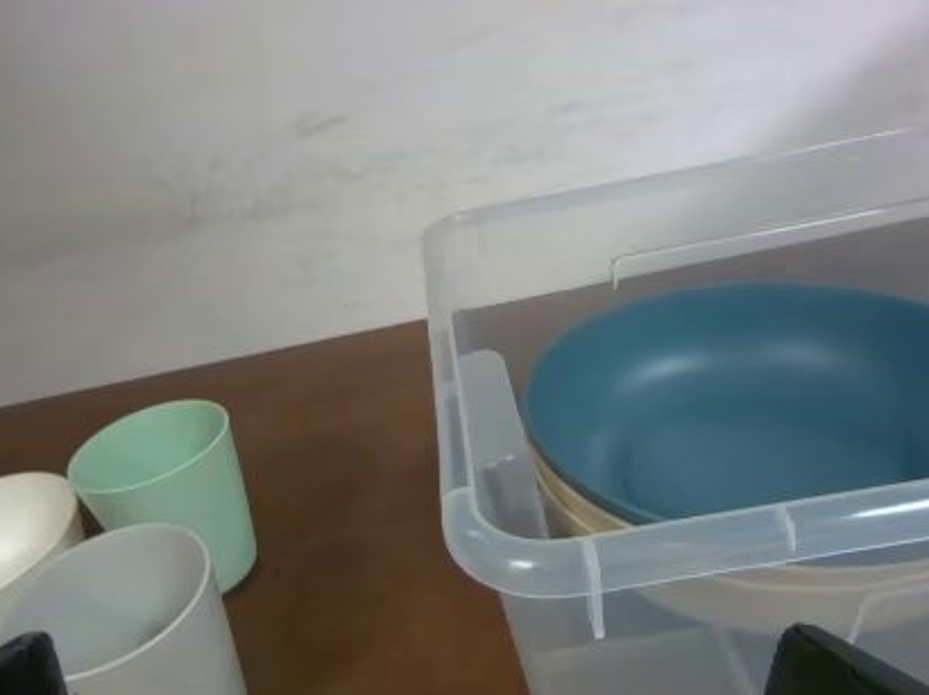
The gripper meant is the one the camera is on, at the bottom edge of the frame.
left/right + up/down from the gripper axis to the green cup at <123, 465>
Left: 15.3 cm, down: 11.6 cm
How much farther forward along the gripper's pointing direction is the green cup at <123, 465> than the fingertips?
~24.9 cm
